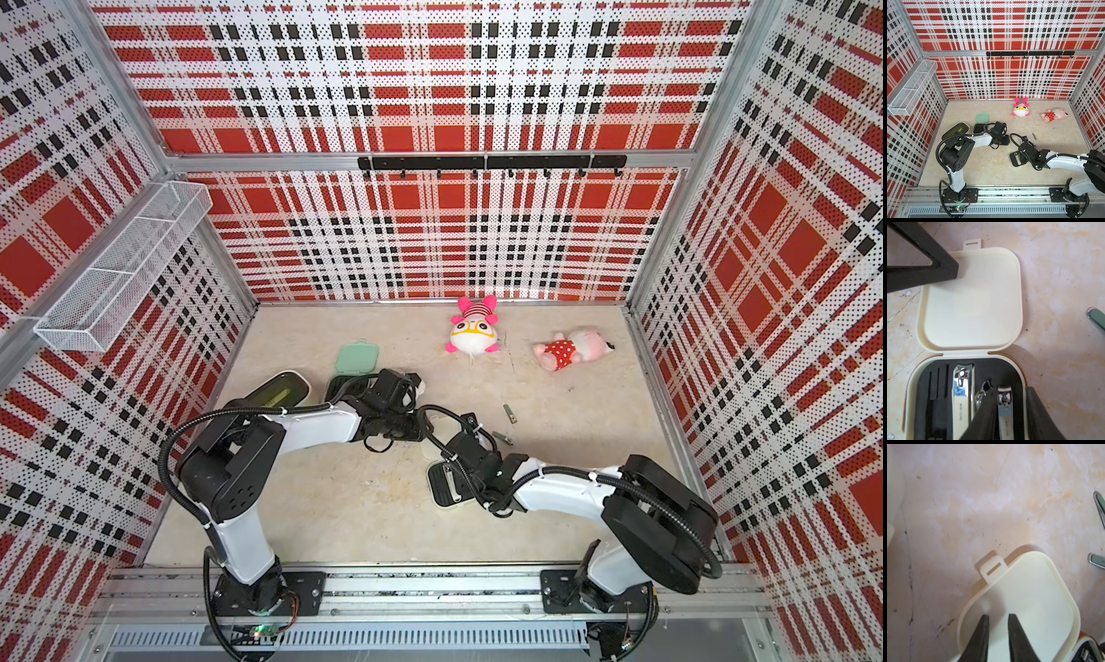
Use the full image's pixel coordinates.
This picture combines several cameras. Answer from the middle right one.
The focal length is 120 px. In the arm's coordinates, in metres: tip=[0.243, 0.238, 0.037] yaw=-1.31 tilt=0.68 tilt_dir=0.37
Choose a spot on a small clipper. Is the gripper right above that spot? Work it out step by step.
Small clipper: at (1004, 403)
Where the gripper would land: (1010, 395)
Error right in the image ≈ -0.006 m
Error up in the image ≈ -0.007 m
Image right, in the arm's axes = (cos(yaw), sin(yaw)) = (cos(-1.31), sin(-1.31)) = (0.258, -0.966)
Image up, in the arm's axes = (-sin(yaw), cos(yaw)) = (0.966, 0.258)
Move = error right × image right + error up × image up = -0.006 × (0.258, -0.966) + (-0.007) × (0.966, 0.258) = (-0.008, 0.004) m
New position = tip + move = (0.243, 0.238) + (-0.008, 0.004) = (0.235, 0.242) m
Length of the move = √((-0.008)² + 0.004²) = 0.009 m
Lined up (within 0.02 m)? 0.009 < 0.02, so yes
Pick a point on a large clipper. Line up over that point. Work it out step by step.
Large clipper: at (962, 391)
Where the gripper would land: (1010, 395)
Error right in the image ≈ -0.043 m
Error up in the image ≈ 0.002 m
Image right, in the arm's axes = (cos(yaw), sin(yaw)) = (cos(-1.31), sin(-1.31)) = (0.258, -0.966)
Image up, in the arm's axes = (-sin(yaw), cos(yaw)) = (0.966, 0.258)
Move = error right × image right + error up × image up = -0.043 × (0.258, -0.966) + 0.002 × (0.966, 0.258) = (-0.009, 0.042) m
New position = tip + move = (0.243, 0.238) + (-0.009, 0.042) = (0.234, 0.280) m
Length of the move = √((-0.009)² + 0.042²) = 0.043 m
Lined up before the move (within 0.02 m)? 0.043 ≥ 0.02, so no
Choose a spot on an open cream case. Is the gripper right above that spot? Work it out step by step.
Open cream case: at (972, 297)
Where the gripper would land: (1010, 395)
Error right in the image ≈ -0.045 m
Error up in the image ≈ 0.091 m
Image right, in the arm's axes = (cos(yaw), sin(yaw)) = (cos(-1.31), sin(-1.31)) = (0.258, -0.966)
Image up, in the arm's axes = (-sin(yaw), cos(yaw)) = (0.966, 0.258)
Move = error right × image right + error up × image up = -0.045 × (0.258, -0.966) + 0.091 × (0.966, 0.258) = (0.076, 0.067) m
New position = tip + move = (0.243, 0.238) + (0.076, 0.067) = (0.319, 0.305) m
Length of the move = √(0.076² + 0.067²) = 0.101 m
Lined up (within 0.02 m)? 0.101 ≥ 0.02, so no
